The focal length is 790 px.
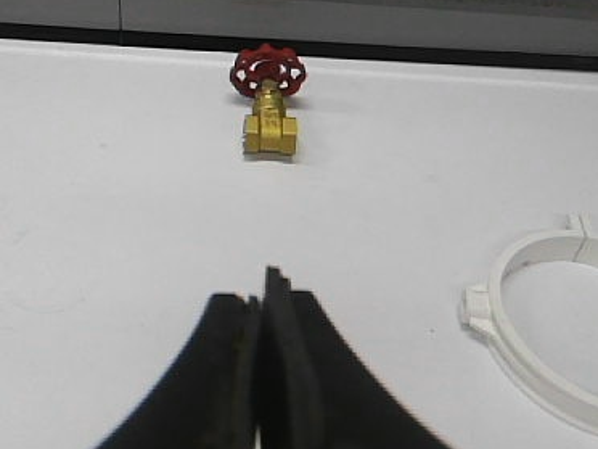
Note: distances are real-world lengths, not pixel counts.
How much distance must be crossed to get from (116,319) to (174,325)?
0.030 m

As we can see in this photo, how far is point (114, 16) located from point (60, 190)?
169 mm

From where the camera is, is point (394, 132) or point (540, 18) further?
point (540, 18)

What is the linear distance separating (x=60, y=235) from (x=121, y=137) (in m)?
0.093

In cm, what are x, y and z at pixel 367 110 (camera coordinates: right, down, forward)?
(4.9, -8.1, 55.8)

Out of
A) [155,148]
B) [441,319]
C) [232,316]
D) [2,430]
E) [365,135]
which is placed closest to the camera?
[232,316]

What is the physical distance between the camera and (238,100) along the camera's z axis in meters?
0.548

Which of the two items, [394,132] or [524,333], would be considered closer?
[524,333]

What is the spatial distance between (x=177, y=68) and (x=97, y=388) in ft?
0.886

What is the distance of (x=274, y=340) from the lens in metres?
0.113

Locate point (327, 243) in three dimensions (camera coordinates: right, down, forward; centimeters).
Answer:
(1.6, 1.1, 46.2)

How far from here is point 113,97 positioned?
0.534m

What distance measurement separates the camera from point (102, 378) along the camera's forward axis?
1.246 ft

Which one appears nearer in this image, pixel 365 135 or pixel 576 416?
pixel 576 416

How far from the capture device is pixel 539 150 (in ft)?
1.796

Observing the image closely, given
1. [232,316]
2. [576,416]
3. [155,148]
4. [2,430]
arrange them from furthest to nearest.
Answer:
[155,148], [576,416], [2,430], [232,316]

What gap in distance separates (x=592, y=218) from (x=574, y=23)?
175 millimetres

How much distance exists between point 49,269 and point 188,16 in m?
0.240

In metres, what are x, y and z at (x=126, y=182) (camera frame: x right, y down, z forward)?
(-0.106, -0.025, 0.476)

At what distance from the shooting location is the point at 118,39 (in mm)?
582

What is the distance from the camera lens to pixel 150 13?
569 millimetres

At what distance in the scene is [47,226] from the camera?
444 mm

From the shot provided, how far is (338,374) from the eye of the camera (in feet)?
0.321
